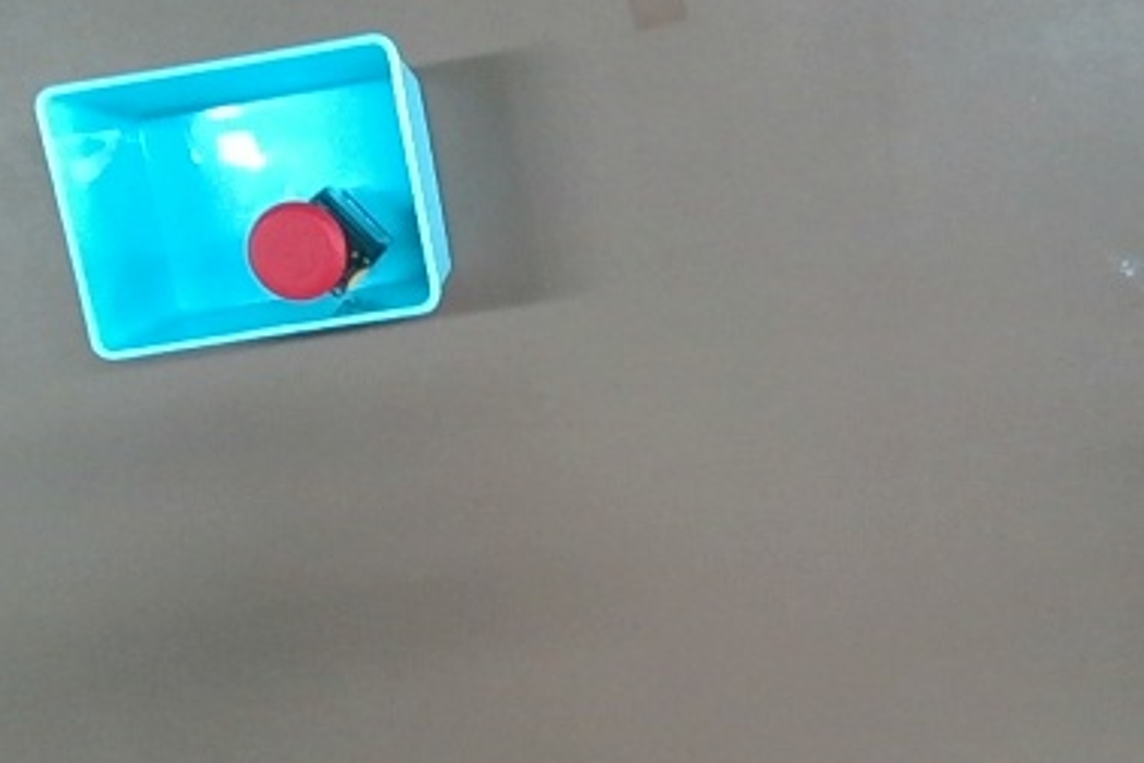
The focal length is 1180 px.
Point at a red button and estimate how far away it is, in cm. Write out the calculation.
Position in the image: (298, 246)
Edge pixels: (249, 251), (346, 251)
Size in the image = 346 - 249 = 97 px
Actual size ≈ 3.8 cm
Distance from the camera = focal length · actual size / size in the image = 1180 · 3.8 / 97 = 46.2 cm
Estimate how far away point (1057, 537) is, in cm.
55.4
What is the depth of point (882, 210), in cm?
52.4
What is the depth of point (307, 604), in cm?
56.9
